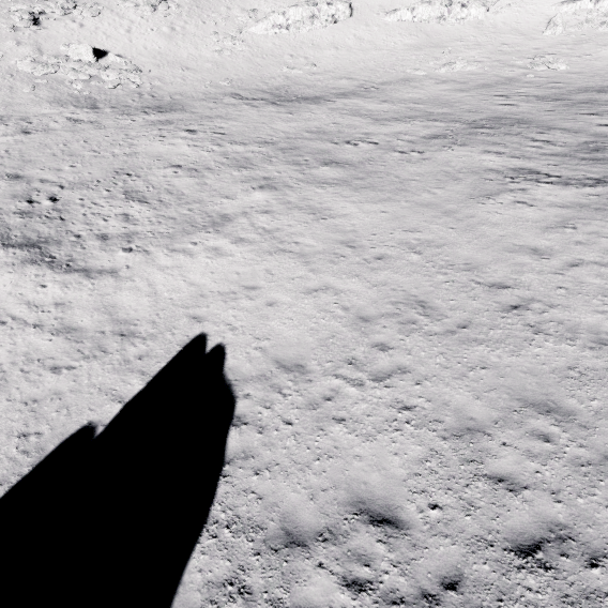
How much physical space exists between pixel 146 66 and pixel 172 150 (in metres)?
20.8

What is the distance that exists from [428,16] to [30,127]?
42.0 m

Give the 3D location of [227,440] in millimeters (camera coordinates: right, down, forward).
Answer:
(-1756, 3163, 7895)

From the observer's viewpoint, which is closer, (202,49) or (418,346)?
(418,346)

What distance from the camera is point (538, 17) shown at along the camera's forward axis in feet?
123

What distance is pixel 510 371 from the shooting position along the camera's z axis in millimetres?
7845

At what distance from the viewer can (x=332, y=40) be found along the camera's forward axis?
3957cm

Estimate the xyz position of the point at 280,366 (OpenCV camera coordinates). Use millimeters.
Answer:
(-613, 1720, 9332)

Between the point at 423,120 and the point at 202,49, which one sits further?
the point at 202,49

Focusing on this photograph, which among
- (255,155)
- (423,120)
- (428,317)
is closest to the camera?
(428,317)

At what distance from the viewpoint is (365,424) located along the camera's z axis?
7574mm

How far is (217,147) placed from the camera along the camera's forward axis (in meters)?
21.1

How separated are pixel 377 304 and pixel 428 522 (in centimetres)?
602

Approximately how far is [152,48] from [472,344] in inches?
1744

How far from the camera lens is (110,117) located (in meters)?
26.7

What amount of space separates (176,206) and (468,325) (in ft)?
45.4

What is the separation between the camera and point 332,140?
68.1ft

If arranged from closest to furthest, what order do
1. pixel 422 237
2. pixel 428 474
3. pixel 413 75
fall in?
pixel 428 474, pixel 422 237, pixel 413 75

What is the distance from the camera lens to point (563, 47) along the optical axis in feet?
111

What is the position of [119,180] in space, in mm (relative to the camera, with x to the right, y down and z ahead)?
(-9618, -6439, 18531)

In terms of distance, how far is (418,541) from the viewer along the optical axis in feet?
18.9

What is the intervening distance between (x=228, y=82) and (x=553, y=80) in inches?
1137
